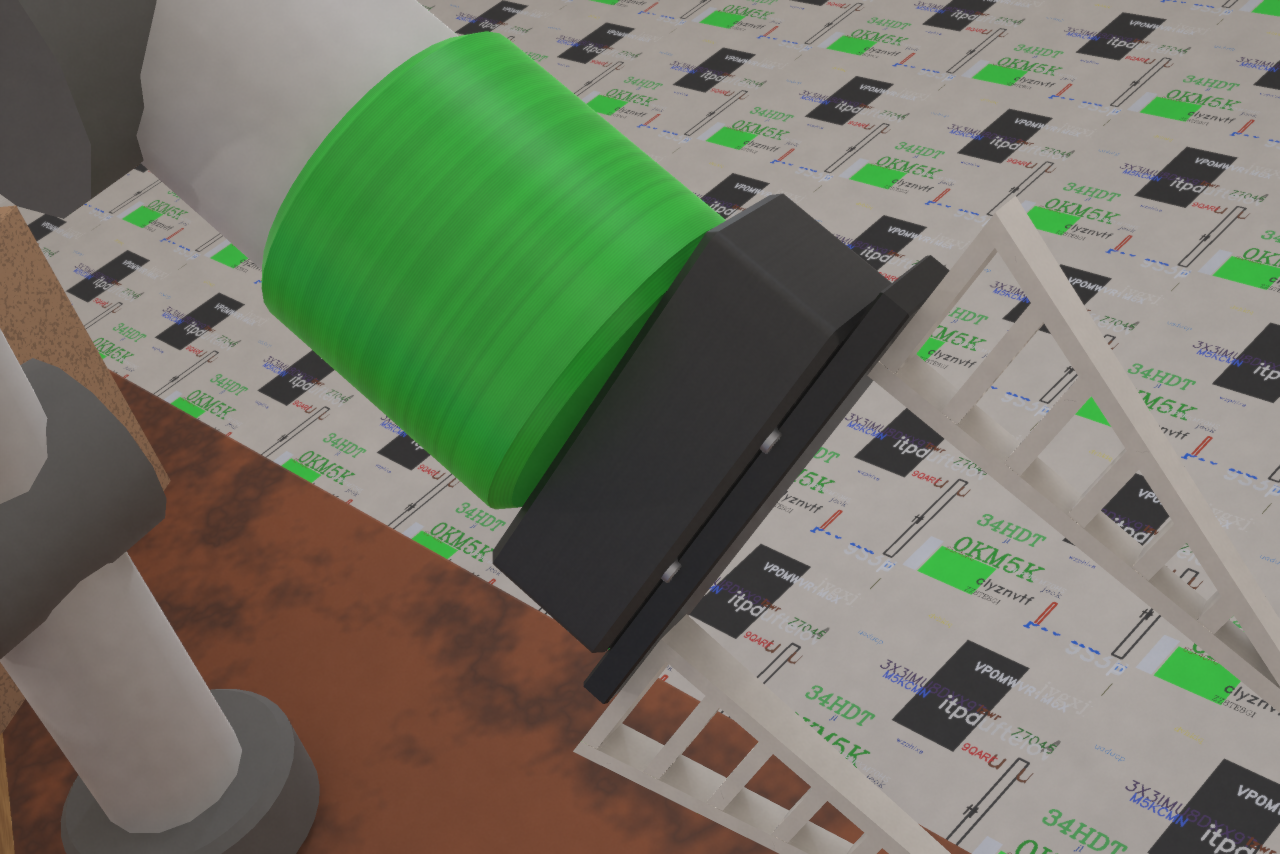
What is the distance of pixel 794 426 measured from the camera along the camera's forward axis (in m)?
0.298

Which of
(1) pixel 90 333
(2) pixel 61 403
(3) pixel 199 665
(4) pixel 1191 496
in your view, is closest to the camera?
(4) pixel 1191 496

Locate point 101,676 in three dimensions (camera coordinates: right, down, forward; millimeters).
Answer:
(-190, 88, 636)

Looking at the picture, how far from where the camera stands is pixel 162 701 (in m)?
0.657

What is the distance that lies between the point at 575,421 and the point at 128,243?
2350 millimetres

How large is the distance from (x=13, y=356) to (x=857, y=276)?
1.214 feet

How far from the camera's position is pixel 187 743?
671 mm

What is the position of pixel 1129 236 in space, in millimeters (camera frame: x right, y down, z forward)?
(523, -203, 1928)

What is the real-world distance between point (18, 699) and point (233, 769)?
176mm

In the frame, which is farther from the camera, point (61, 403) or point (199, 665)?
point (199, 665)

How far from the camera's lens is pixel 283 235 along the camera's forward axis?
0.306 m

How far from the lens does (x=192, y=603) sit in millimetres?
844

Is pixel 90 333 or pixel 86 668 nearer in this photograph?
pixel 86 668

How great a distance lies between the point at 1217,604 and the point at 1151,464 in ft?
0.082

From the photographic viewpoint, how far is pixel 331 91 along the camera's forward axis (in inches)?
12.08

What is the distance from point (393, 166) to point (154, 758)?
0.423 metres

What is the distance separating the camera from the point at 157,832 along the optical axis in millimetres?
683

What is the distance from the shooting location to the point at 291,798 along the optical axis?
695 millimetres

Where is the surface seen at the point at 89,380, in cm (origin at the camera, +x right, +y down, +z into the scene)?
(-26.5, -2.2, 87.1)

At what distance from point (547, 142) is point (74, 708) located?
41.2cm

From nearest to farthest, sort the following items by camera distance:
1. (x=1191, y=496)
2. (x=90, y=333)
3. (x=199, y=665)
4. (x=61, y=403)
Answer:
(x=1191, y=496)
(x=61, y=403)
(x=199, y=665)
(x=90, y=333)

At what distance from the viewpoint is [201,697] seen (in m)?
0.680

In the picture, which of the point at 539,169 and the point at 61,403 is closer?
the point at 539,169
